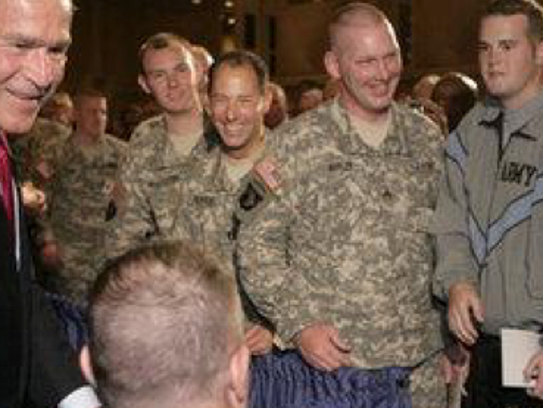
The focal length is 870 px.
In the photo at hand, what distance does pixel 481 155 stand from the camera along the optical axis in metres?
2.72

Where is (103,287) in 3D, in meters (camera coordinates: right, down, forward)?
(-0.21, 0.10, 1.07)

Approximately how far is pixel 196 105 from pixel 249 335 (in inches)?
65.3

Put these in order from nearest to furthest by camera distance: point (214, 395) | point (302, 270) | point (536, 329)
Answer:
point (214, 395) → point (536, 329) → point (302, 270)

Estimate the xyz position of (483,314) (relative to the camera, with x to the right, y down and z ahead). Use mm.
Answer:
(635, 331, 2591)

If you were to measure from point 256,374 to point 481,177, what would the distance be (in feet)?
3.06

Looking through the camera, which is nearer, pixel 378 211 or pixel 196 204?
pixel 378 211

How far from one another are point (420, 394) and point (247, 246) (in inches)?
31.0

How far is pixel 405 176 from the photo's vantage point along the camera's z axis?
9.60ft

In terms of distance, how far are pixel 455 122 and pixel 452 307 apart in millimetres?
2828

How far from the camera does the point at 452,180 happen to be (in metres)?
2.80

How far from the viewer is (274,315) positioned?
2.86 m

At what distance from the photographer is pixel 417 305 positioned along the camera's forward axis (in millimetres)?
2922

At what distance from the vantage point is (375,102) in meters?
2.89

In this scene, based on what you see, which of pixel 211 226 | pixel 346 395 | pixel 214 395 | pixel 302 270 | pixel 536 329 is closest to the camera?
pixel 214 395

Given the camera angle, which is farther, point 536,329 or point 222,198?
point 222,198

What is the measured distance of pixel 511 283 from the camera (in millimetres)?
2531

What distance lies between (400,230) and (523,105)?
1.86ft

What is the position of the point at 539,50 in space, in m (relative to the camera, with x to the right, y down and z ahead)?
(0.82, -0.46, 2.67)

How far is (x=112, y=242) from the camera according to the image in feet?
12.7

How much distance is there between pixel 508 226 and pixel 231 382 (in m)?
1.67

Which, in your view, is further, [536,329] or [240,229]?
[240,229]

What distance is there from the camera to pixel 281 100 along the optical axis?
6563mm
